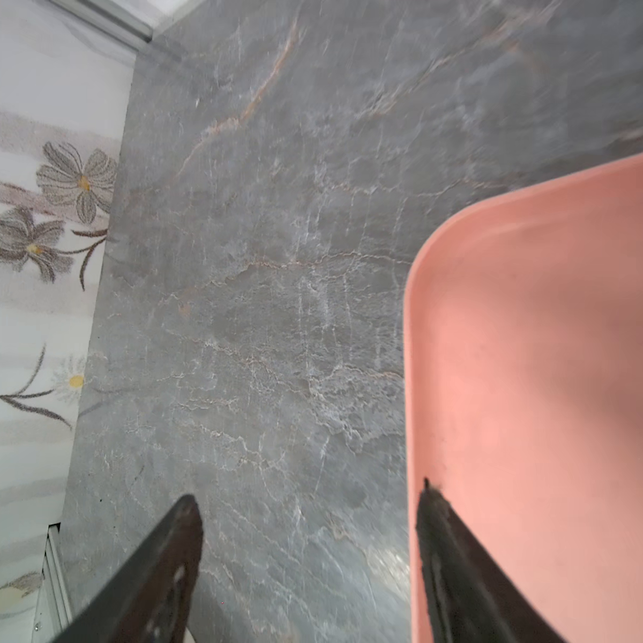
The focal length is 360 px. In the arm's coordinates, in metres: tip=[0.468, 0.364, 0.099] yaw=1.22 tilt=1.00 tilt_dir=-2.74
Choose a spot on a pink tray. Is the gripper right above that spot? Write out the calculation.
Pink tray: at (605, 300)
Spot straight below the gripper: (439, 470)
Gap right in the picture ≈ 0.060 m
Gap up in the picture ≈ 0.055 m
Picture right, in the arm's axes = (cos(yaw), sin(yaw)) = (cos(1.22), sin(1.22)) = (0.344, 0.939)
Picture up, in the arm's axes = (-sin(yaw), cos(yaw)) = (-0.939, 0.344)
Move = gap right × picture right + gap up × picture up = 0.060 × (0.344, 0.939) + 0.055 × (-0.939, 0.344) = (-0.031, 0.075) m
Goal = tip + move = (0.468, 0.364) + (-0.031, 0.075) = (0.437, 0.439) m
Length of the move = √((-0.031)² + 0.075²) = 0.081 m
Lined up (within 0.02 m)? 0.081 ≥ 0.02, so no
